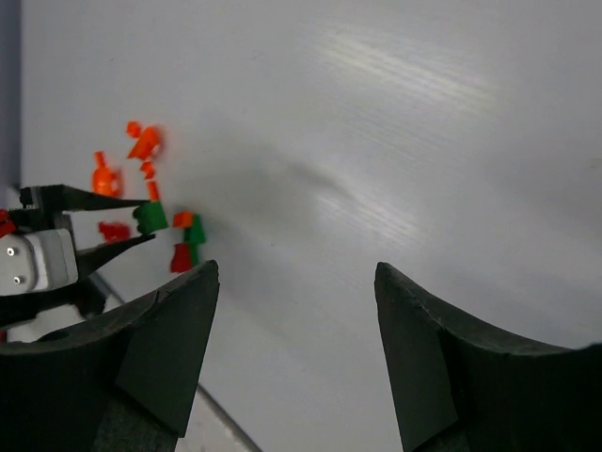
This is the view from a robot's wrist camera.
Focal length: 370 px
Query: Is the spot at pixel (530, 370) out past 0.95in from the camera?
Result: yes
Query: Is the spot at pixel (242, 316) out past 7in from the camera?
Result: yes
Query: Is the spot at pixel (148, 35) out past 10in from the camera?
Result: yes
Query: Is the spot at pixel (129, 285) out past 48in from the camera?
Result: no
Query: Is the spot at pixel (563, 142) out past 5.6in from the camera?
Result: yes
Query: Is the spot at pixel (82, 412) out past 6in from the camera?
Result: no
